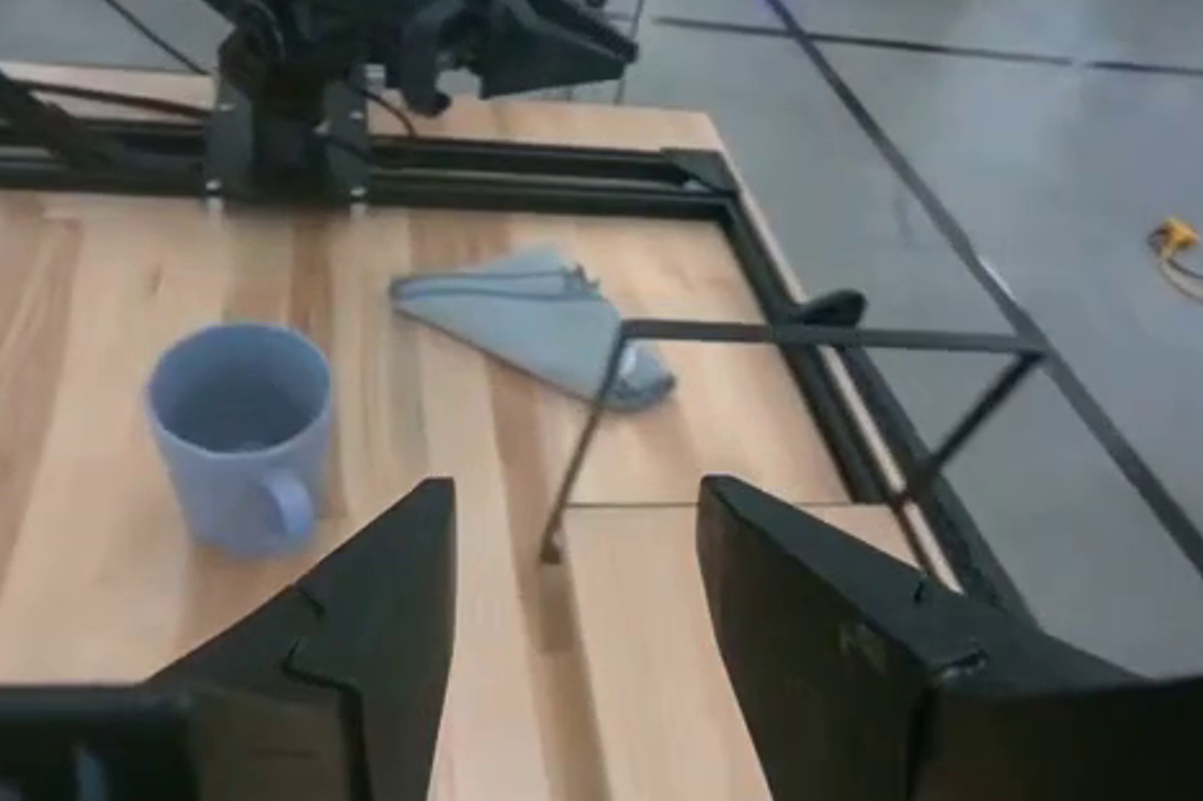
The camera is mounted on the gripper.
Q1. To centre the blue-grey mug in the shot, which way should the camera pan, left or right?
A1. Left

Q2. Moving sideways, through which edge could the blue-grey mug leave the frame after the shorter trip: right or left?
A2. Left

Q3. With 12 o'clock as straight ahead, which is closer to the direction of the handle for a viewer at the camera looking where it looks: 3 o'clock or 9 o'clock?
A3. 9 o'clock

